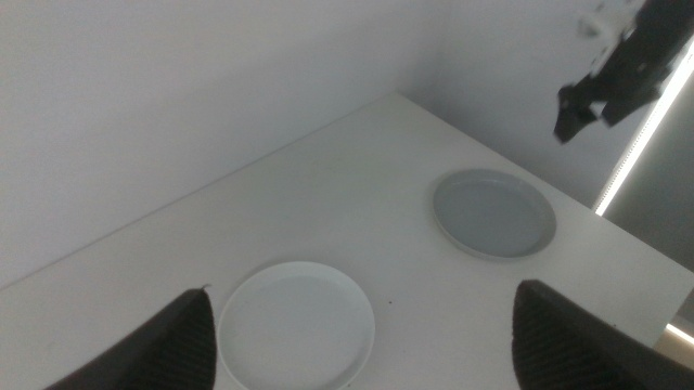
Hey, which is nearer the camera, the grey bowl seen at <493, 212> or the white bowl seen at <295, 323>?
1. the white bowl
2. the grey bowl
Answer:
1
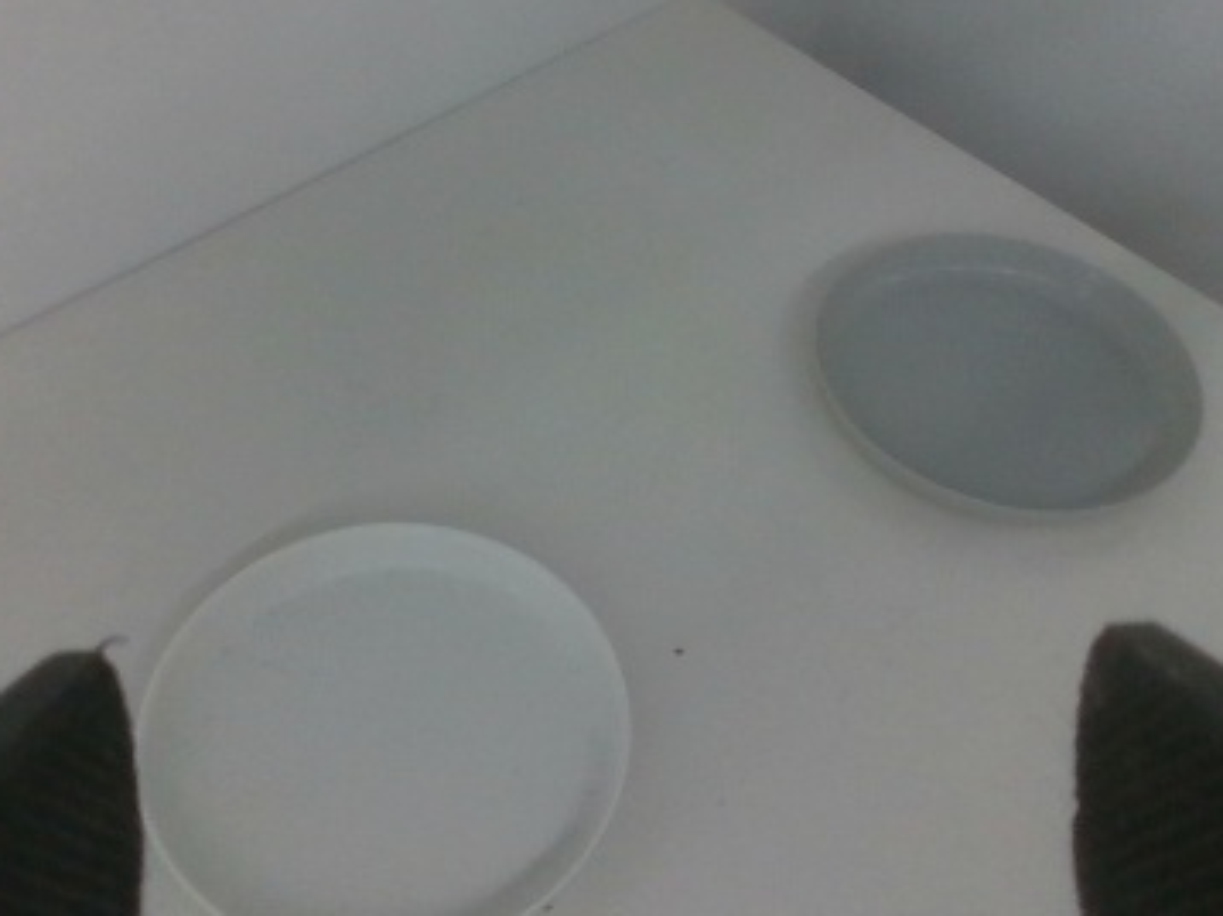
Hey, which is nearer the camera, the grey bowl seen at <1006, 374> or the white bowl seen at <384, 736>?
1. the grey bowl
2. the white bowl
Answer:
2
